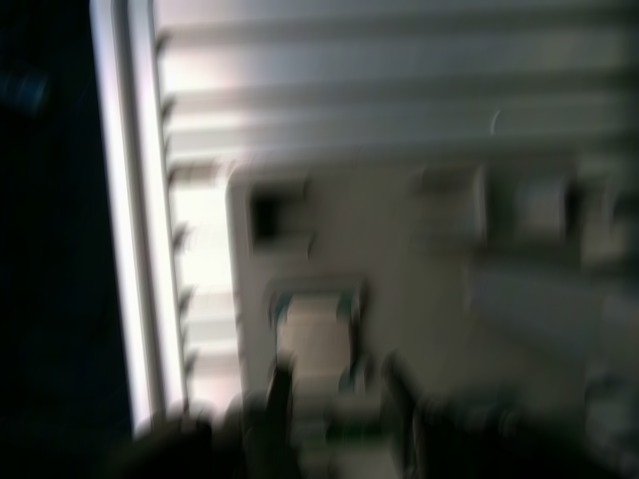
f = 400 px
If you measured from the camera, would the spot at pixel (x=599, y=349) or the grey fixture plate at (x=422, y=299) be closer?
the spot at pixel (x=599, y=349)
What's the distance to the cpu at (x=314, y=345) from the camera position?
23.2 centimetres
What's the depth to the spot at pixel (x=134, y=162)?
24.6 centimetres
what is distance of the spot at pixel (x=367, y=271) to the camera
24.7 centimetres
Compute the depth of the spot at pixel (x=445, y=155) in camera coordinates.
25.2 centimetres
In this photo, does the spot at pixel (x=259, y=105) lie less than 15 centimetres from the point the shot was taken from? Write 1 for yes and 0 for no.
0
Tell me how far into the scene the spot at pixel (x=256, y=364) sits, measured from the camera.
24.8 centimetres
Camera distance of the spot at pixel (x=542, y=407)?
25.4 centimetres
